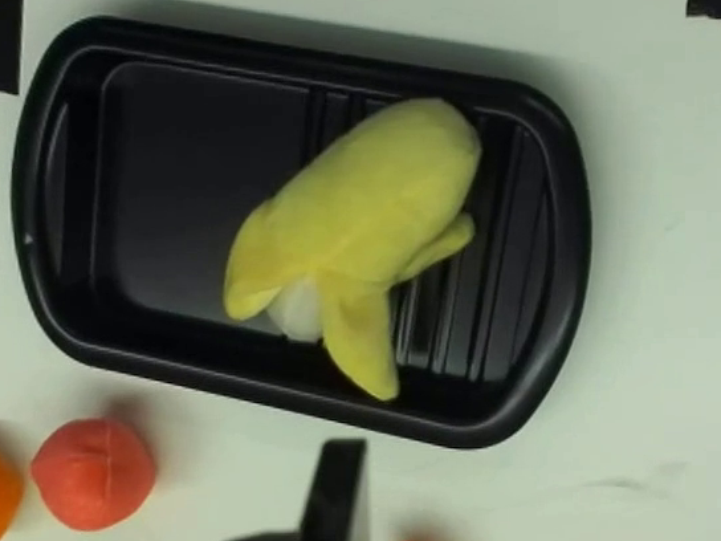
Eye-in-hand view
Operator: I want to know how far the small red strawberry plush toy at x=93, y=474 is from the camera. Report lengths in inches. Leave out the unit.
Robot: 17.4
Operator: Tell me how far into the scene the point at x=518, y=393 sits, measured from the camera. Report lengths in inches. Leave out the unit.
Robot: 15.4
Operator: Who's closer to the camera, the black tray at x=192, y=177 or the pale-yellow banana plush toy at x=371, y=204?
Robot: pale-yellow banana plush toy
